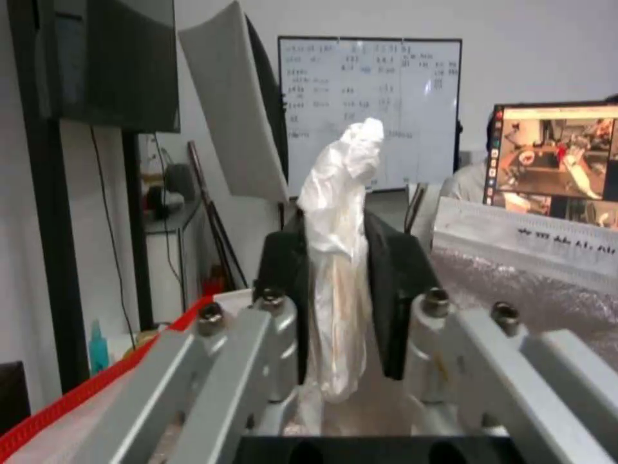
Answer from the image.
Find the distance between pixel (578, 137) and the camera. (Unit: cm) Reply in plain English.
The camera is separated from pixel (578, 137) by 99.6 cm.
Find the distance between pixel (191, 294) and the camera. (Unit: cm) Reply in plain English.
The camera is separated from pixel (191, 294) by 189.2 cm.
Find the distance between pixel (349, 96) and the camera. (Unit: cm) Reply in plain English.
The camera is separated from pixel (349, 96) by 245.7 cm.
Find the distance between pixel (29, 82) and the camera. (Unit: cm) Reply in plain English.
The camera is separated from pixel (29, 82) by 56.6 cm.
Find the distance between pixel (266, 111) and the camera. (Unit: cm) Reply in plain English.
The camera is separated from pixel (266, 111) by 141.5 cm.
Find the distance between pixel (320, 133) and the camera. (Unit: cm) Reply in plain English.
The camera is separated from pixel (320, 133) by 246.5 cm.
